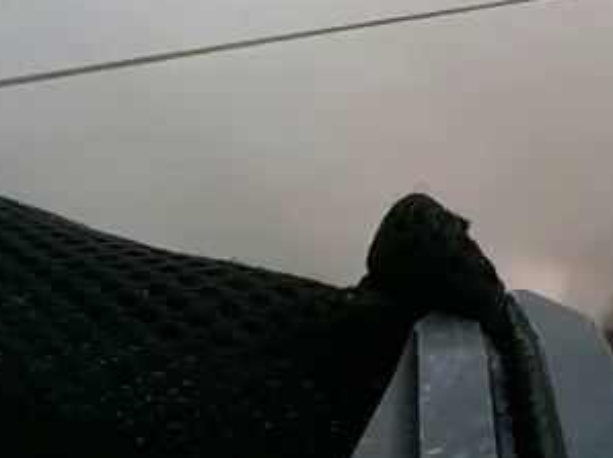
Estimate the real-world distance between the spot at column 601, row 399 and the pouch near column 21, row 403. Reply in plain English. 3.5 inches or so.
Estimate the real-world distance between the spot at column 599, row 124 and the spot at column 323, row 118. Reply in plain English. 4.4 inches or so.
Estimate the real-world distance between the spot at column 457, row 235 and the spot at column 155, row 348. Reply in plain English. 2.1 inches or so.
Estimate the real-world distance between the spot at column 153, row 83 and the spot at column 558, row 420. Reply in plain English. 7.3 inches or so.
Estimate how far from the lens the pouch near column 21, row 403 is. Reply in plain English. I'd say 4.9 inches.
Taking the spot at column 601, row 399 as the reference, how far behind it is the spot at column 155, row 348 in depth? Reply in plain English. 2.1 inches, approximately.
I want to know how far the spot at column 323, row 118 is from the camera. Reply in plain English. The camera is 9.7 inches from the spot at column 323, row 118.
Find the distance between the spot at column 599, row 124 and the camera. Reply in plain English. Roughly 11.5 inches.
